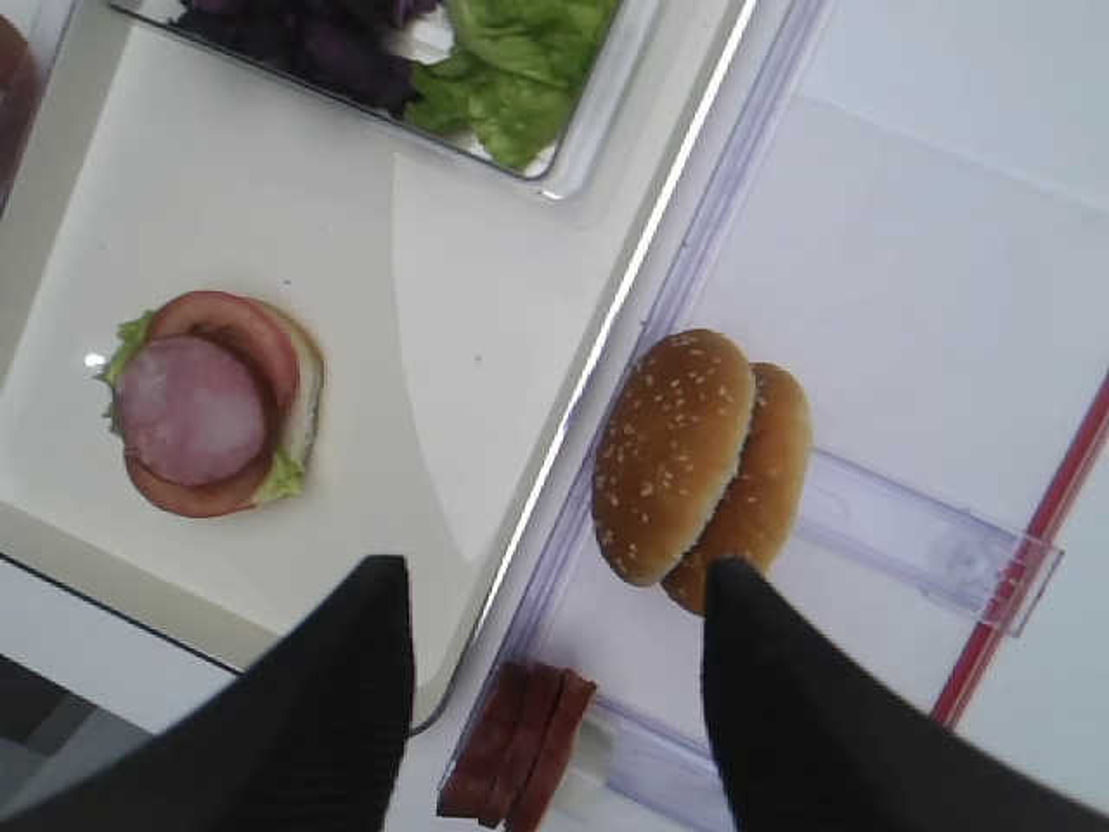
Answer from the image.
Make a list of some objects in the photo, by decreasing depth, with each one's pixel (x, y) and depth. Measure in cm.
- clear plastic container: [11, 101], 35.5 cm
- white tray: [458, 318], 35.2 cm
- green lettuce: [132, 335], 34.6 cm
- green lettuce: [283, 481], 34.4 cm
- clear plastic container: [564, 169], 34.0 cm
- clear plastic container: [903, 579], 33.6 cm
- open ham sandwich: [215, 403], 32.9 cm
- green lettuce: [513, 75], 31.5 cm
- purple lettuce: [338, 47], 31.5 cm
- sesame burger bun: [754, 517], 26.1 cm
- sesame burger bun: [673, 439], 25.5 cm

